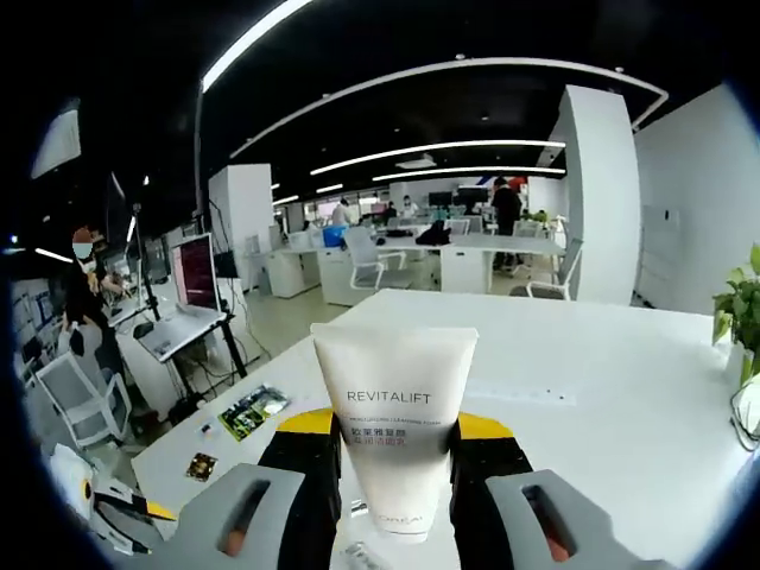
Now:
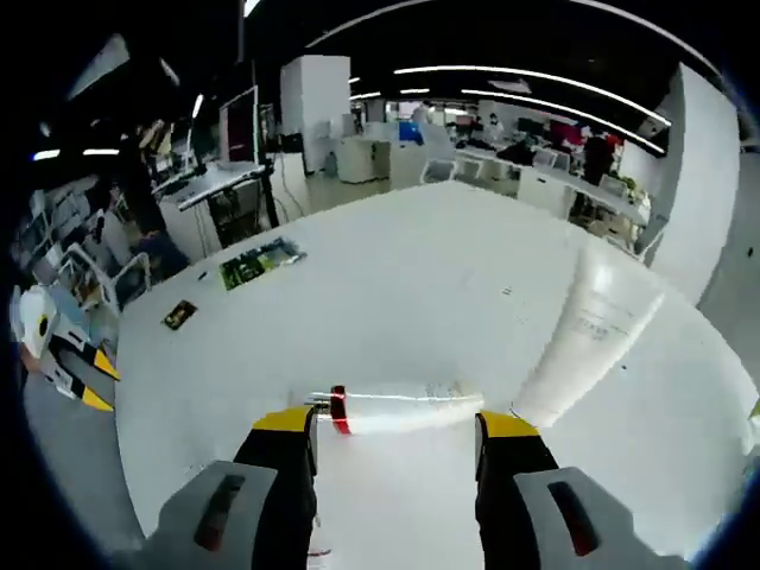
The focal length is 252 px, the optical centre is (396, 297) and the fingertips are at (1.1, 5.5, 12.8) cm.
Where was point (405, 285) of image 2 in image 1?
[380, 407]
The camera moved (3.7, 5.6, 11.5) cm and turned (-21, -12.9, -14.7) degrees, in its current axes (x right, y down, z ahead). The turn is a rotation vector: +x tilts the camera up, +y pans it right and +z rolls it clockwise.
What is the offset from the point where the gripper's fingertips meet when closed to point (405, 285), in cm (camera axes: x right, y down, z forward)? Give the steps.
Same point in image 1: (380, 407)
Lens distortion: too large to triangulate
Estimated depth ≈ 36.7 cm
Right of the camera = (x - centre x) * depth / focal length = (405 - 396) * 36.7 / 252 = 1.3 cm
Down from the camera = (y - centre y) * depth / focal length = (285 - 297) * 36.7 / 252 = -1.7 cm
From the fingertips = (right, down, depth) - fingertips = (1.3, -1.7, 36.7) - (1.1, 5.5, 12.8) = (0.2, -7.2, 23.9) cm
If I closed now, would that point be between the fingertips? no
